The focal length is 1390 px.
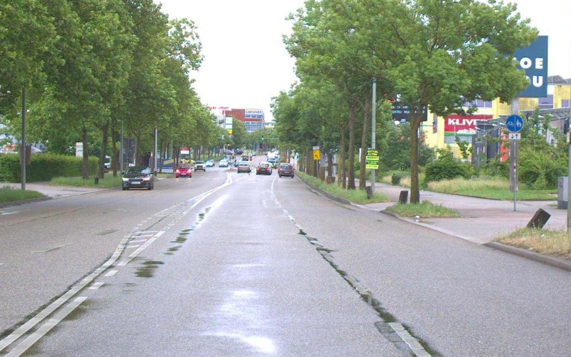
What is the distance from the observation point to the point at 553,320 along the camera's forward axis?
1370 cm

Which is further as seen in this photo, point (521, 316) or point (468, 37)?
point (468, 37)

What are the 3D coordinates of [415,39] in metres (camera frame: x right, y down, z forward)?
(4.52, -4.81, 48.37)

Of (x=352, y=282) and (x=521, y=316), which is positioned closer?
(x=521, y=316)

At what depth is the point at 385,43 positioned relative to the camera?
145 feet

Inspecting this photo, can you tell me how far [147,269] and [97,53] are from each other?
31.2 m

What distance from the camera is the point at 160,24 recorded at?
193ft

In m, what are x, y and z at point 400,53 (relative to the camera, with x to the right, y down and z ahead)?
(3.72, -4.04, 45.04)

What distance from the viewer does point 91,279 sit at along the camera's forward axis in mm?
18326

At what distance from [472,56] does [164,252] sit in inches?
928

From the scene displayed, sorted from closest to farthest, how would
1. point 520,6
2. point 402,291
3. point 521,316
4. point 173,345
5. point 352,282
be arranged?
point 173,345 → point 521,316 → point 402,291 → point 352,282 → point 520,6

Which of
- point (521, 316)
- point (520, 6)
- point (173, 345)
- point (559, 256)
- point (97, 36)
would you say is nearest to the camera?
point (173, 345)

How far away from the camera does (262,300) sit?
51.1 feet

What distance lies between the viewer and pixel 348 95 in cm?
7543

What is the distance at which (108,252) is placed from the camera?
23637 millimetres

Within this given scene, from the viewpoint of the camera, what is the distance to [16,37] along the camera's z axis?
43.0 metres

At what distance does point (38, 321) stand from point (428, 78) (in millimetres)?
30482

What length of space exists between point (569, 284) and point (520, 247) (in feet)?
22.9

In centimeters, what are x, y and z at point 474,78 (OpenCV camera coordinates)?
(575, -303, 4230)

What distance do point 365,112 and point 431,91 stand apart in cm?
3149

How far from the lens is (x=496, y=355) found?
11218 mm

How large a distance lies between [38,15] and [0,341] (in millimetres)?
30375

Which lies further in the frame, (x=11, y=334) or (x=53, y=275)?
(x=53, y=275)
